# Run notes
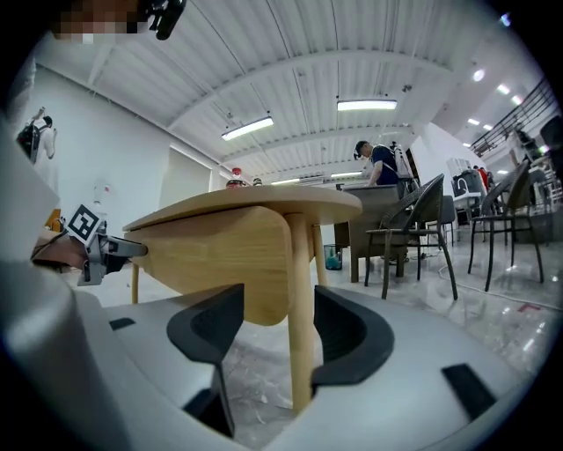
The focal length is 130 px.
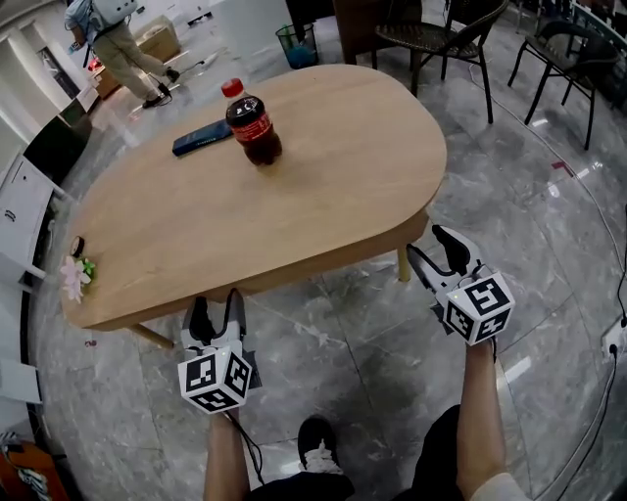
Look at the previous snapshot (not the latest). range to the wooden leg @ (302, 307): 0.15 metres
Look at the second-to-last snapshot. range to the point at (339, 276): 1.15 metres
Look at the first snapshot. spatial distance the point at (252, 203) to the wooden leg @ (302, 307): 0.14 metres
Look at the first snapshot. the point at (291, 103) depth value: 2.13 metres
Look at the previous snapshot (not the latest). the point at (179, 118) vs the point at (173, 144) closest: The point at (179, 118)
